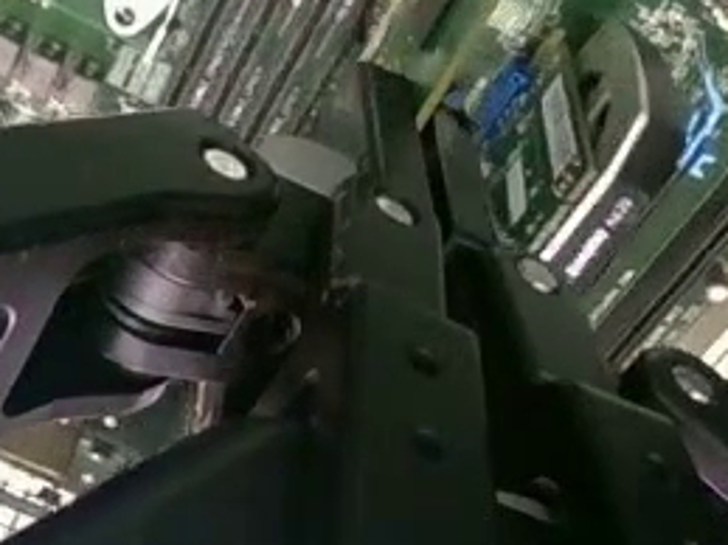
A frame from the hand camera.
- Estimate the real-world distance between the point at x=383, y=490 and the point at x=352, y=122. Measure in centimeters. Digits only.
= 7.6
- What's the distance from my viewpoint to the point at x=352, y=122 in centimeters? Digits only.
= 14.4
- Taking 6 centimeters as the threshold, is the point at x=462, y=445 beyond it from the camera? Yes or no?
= yes
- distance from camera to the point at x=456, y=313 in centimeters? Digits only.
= 12.6
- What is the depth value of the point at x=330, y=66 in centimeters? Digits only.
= 25.9
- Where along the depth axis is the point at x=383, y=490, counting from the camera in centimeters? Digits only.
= 7.7
